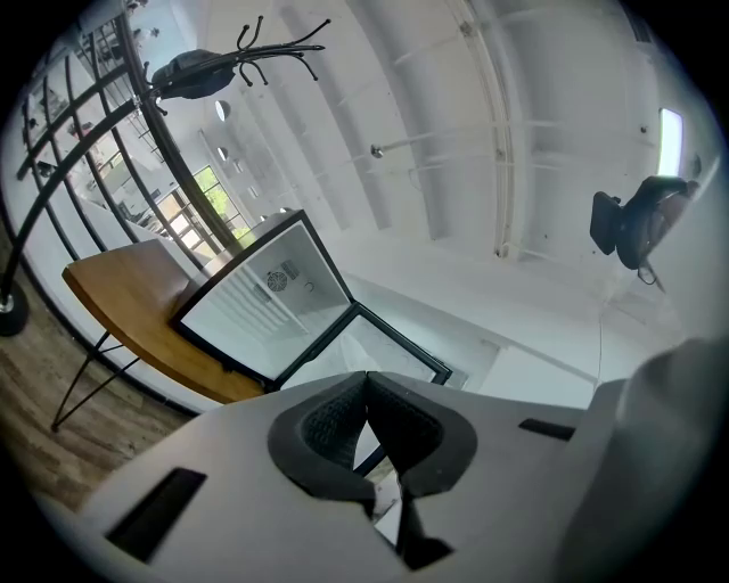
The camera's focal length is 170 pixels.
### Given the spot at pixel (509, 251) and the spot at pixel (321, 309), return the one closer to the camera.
The spot at pixel (321, 309).

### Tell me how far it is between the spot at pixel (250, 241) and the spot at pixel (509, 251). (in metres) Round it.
3.3 metres.

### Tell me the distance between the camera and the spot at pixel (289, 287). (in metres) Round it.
0.8 metres.

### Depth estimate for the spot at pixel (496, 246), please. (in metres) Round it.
2.4 metres.

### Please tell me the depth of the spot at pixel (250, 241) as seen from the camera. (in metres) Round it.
0.5 metres.

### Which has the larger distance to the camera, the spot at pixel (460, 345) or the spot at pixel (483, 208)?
The spot at pixel (460, 345).

